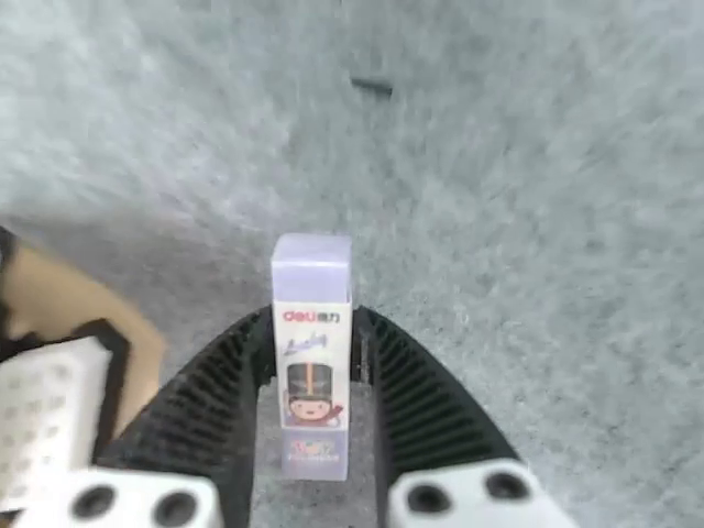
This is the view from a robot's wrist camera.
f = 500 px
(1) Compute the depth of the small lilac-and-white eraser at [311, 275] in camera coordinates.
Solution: Roughly 11.8 cm from the viewpoint.
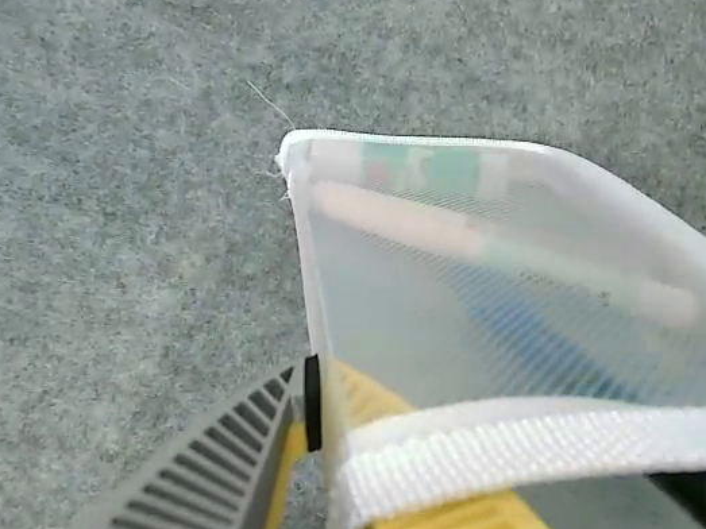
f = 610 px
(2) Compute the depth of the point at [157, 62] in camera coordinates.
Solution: Roughly 26.1 cm from the viewpoint.
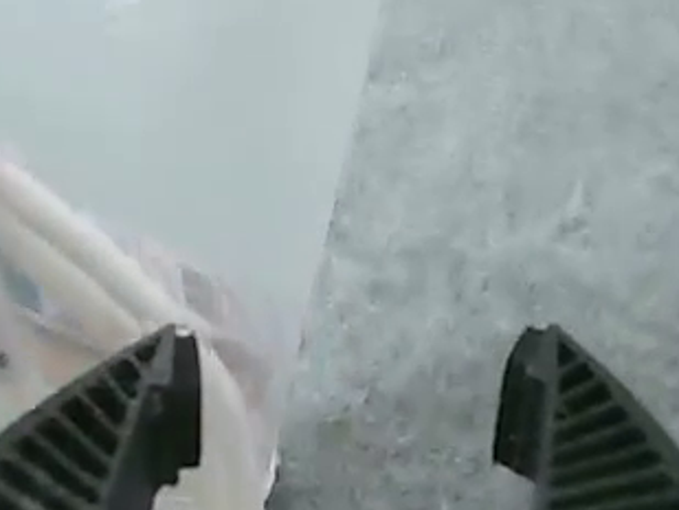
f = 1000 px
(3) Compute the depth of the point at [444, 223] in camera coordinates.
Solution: Roughly 31.2 cm from the viewpoint.
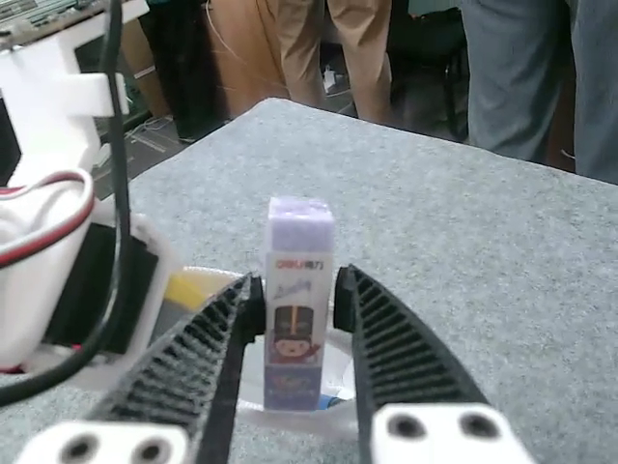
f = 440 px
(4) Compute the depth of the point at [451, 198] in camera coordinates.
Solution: Roughly 46.3 cm from the viewpoint.
